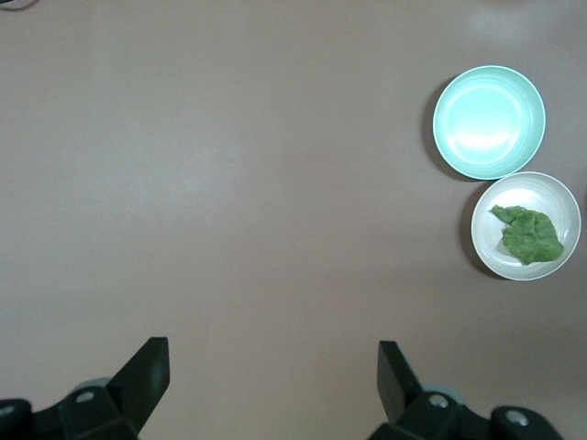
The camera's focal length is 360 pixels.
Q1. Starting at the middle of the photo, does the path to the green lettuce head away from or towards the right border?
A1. Towards.

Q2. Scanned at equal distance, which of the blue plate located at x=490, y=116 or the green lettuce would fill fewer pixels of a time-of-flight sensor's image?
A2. The green lettuce.

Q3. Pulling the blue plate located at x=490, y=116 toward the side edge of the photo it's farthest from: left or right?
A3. Left.

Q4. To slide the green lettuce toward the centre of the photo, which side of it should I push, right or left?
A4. Right.

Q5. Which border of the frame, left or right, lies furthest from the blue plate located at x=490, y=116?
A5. Left.

